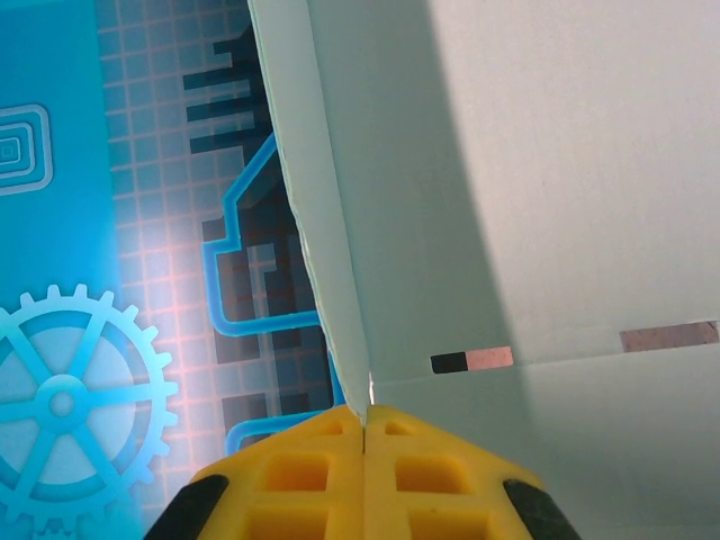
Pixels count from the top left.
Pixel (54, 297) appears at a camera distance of 541 millimeters.
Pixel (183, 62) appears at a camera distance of 563 millimeters.
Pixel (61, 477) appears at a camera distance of 520 millimeters.
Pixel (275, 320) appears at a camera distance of 525 millimeters.
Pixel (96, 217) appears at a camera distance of 549 millimeters.
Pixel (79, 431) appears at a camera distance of 524 millimeters.
